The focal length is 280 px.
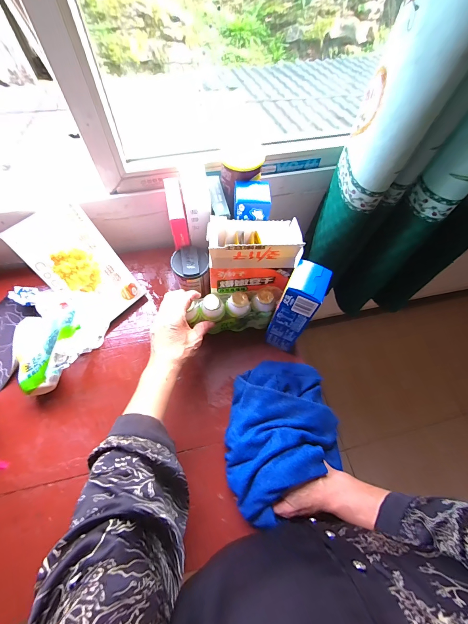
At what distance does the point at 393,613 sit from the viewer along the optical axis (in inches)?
7.95

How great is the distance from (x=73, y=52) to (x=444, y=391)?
1.897 metres

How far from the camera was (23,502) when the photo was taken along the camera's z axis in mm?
417

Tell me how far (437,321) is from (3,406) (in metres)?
2.026

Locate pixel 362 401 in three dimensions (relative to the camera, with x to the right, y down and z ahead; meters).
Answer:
(0.710, 0.495, 1.571)

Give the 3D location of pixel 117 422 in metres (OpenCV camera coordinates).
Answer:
(-0.147, 0.141, 0.360)

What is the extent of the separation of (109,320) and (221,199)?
11.43 inches

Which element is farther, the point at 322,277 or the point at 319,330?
the point at 319,330

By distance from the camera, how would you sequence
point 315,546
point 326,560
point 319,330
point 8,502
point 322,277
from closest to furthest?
point 326,560 → point 315,546 → point 322,277 → point 8,502 → point 319,330

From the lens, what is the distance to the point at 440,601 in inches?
8.17

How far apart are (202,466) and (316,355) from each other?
3.859 feet

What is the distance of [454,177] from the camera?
39.2cm

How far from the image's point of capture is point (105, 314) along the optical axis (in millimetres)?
510

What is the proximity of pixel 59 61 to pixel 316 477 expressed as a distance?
0.630 metres

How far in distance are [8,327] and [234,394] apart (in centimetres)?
42.9

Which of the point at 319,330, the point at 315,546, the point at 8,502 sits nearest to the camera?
the point at 315,546

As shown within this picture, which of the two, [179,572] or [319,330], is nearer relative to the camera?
[179,572]

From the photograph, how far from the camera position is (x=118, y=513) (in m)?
0.277

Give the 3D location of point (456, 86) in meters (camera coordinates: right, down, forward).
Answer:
(0.235, -0.239, 0.300)

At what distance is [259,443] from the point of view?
421mm

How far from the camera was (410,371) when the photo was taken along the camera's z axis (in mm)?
1547

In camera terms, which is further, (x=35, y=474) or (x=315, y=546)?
(x=35, y=474)

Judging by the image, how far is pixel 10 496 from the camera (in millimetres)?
419
